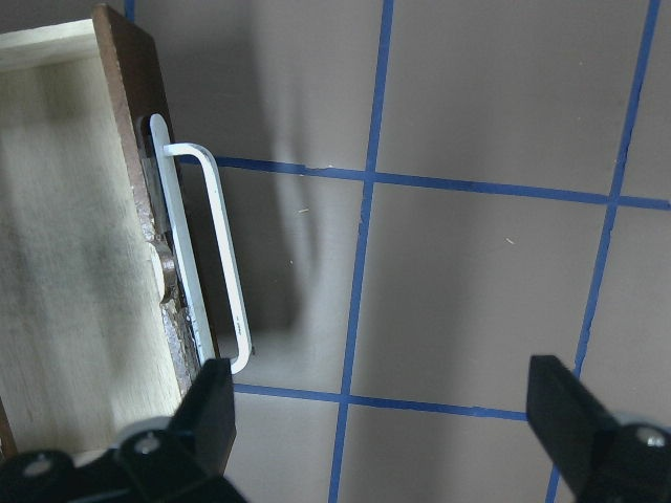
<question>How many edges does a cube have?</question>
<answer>Twelve edges.</answer>
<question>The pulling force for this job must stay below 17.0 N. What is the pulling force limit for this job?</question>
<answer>The pulling force limit is 17.0 N.</answer>
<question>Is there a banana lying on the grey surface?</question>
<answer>No, there isn't.</answer>
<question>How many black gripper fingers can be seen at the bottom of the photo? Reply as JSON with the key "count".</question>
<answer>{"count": 2}</answer>
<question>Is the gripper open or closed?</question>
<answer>It is open.</answer>
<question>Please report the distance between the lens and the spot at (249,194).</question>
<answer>About 48.2 cm.</answer>
